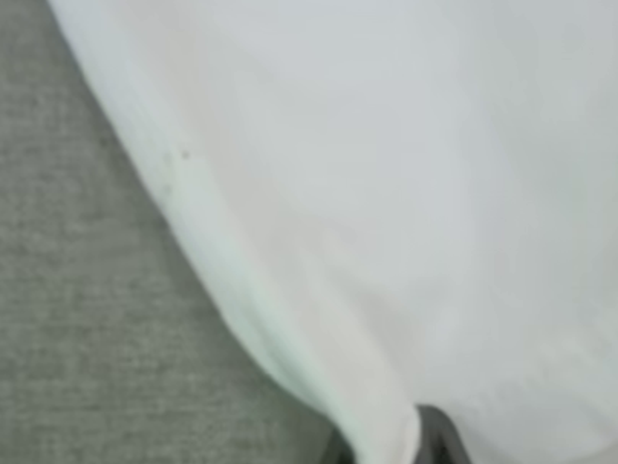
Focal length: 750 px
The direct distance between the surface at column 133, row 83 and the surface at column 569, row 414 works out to 7.3 centimeters.
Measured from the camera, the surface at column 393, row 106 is 11.1 centimeters away.
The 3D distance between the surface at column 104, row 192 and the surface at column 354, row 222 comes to 3.5 centimeters.
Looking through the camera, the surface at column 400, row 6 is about 11.6 centimeters away.
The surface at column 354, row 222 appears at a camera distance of 10.5 centimeters.
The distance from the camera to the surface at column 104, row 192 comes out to 10.9 centimeters.
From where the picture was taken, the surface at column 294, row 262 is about 10.1 centimeters away.
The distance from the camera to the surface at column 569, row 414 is 9.2 centimeters.
